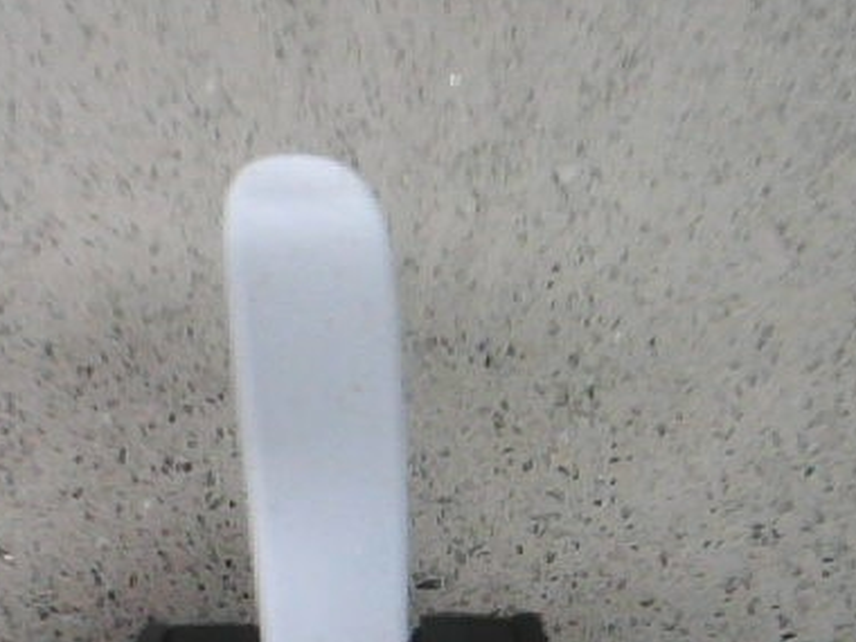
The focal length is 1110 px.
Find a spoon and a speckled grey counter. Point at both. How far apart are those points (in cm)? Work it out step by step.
Spoon: at (314, 417), depth ≈ 9.2 cm
Speckled grey counter: at (816, 372), depth ≈ 26.3 cm
Offset in the image plane ≈ 11.5 cm
Depth offset = 26.3 - 9.2 = 17.1 cm
Distance = √(offset in the image plane² + depth offset²) = √(11.5² + 17.1²) = 20.6 cm
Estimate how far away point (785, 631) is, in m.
0.253
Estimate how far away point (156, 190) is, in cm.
28.3
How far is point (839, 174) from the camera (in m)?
0.272
